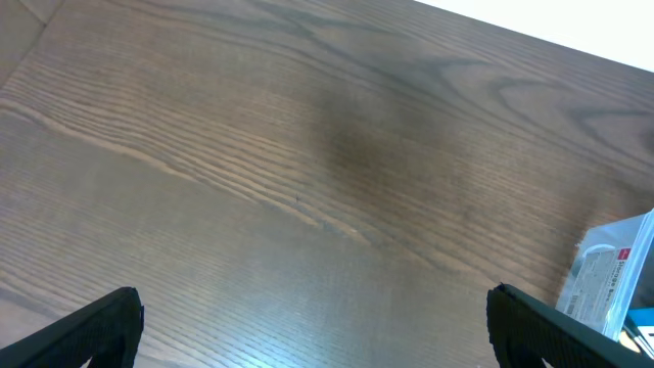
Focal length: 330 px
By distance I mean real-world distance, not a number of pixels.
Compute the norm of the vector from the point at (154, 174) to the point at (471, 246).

They're about 38.9 centimetres apart.

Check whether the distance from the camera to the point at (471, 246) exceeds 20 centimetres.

yep

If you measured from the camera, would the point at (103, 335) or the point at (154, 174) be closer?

The point at (103, 335) sits closer.

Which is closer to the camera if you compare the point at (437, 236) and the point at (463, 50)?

Should be the point at (437, 236).

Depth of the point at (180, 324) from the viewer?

Close to 35.9 centimetres.

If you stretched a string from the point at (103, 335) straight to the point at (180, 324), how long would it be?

About 32.8 centimetres, straight-line.

